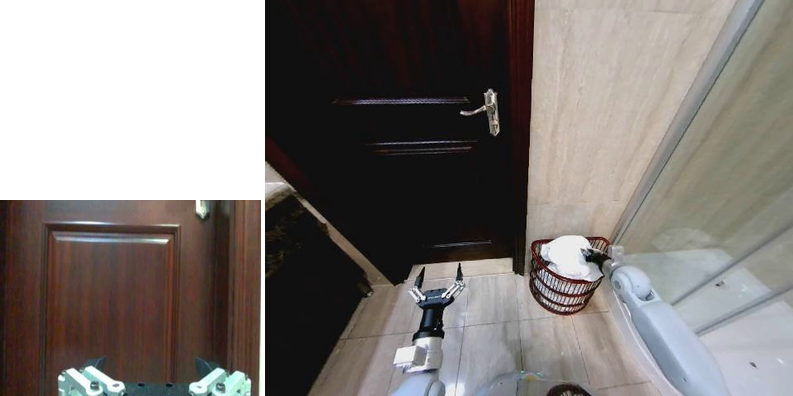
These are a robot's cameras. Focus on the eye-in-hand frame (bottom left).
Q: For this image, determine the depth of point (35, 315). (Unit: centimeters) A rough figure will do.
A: Somewhere near 63 centimeters.
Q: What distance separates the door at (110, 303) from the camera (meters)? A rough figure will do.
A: The door at (110, 303) sits about 0.62 meters away.
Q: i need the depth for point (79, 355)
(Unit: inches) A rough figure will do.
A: Roughly 25 inches.
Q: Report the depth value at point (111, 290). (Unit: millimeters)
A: Close to 619 millimeters.
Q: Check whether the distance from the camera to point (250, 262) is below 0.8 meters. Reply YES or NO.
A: YES
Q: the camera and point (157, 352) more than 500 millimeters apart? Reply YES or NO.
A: YES
